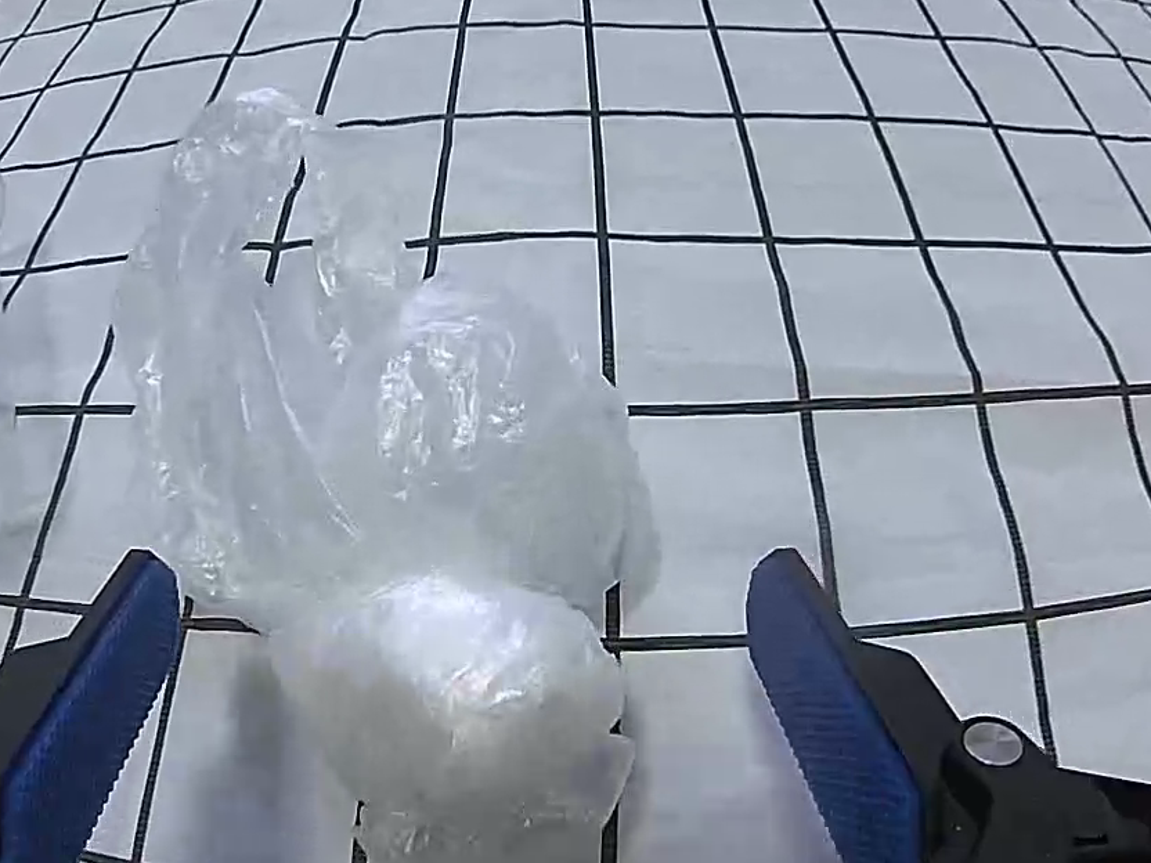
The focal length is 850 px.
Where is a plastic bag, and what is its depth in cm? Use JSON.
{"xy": [392, 475], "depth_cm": 11.9}
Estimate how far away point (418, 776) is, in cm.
10.2
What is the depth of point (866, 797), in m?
0.07
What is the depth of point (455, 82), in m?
0.24
